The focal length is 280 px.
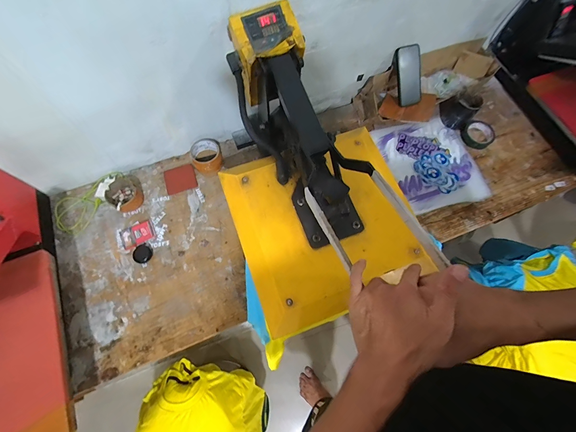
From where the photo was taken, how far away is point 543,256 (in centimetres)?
95.2

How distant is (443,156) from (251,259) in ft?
2.322

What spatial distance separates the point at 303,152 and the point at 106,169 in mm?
639

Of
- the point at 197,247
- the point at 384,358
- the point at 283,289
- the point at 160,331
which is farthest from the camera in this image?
the point at 197,247

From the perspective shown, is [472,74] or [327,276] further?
[472,74]

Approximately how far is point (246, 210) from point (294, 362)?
3.507 ft

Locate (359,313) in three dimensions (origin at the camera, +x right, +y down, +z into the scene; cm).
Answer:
(8.4, 11.5, 32.7)

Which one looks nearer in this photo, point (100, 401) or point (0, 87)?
point (0, 87)

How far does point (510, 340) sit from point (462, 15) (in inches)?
42.41

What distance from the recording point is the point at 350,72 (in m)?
0.861

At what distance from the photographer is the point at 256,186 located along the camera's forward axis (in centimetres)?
61.3

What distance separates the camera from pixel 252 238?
0.579 meters

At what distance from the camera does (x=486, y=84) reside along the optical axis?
101.0cm

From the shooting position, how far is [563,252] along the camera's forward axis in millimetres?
929

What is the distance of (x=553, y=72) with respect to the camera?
2.670ft

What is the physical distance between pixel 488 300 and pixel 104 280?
824mm

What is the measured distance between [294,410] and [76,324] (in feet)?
3.539

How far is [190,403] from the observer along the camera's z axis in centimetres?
85.2

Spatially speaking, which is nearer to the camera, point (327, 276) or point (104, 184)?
point (327, 276)

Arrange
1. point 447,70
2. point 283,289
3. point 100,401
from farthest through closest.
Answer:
point 100,401, point 447,70, point 283,289

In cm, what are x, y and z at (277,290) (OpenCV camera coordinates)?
(-2.1, 14.5, 54.3)

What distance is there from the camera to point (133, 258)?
0.746 m

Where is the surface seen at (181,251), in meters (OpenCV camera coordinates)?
(-0.293, 0.099, 0.761)
